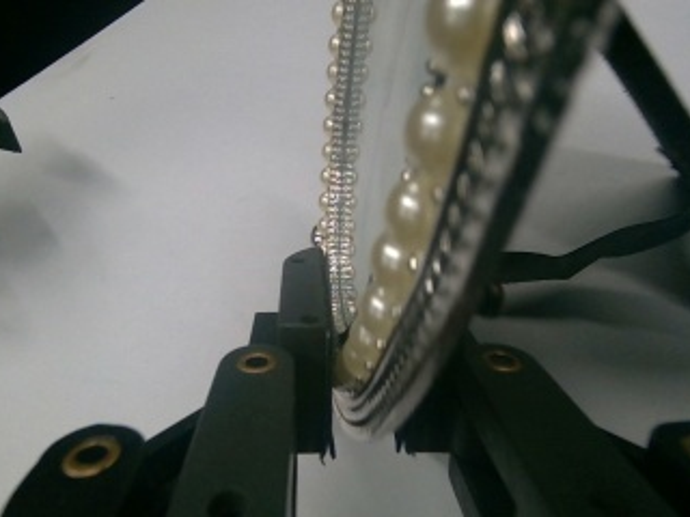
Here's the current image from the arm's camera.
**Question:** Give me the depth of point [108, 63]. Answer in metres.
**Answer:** 0.359 metres from the camera.

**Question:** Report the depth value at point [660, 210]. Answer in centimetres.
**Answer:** About 14.8 centimetres from the camera.

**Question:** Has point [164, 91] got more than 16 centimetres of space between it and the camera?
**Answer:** yes

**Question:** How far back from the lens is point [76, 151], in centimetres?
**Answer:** It's about 28.5 centimetres away.

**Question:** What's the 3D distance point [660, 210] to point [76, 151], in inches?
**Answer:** Estimated: 12.0 inches.

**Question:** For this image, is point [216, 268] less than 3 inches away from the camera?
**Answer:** no

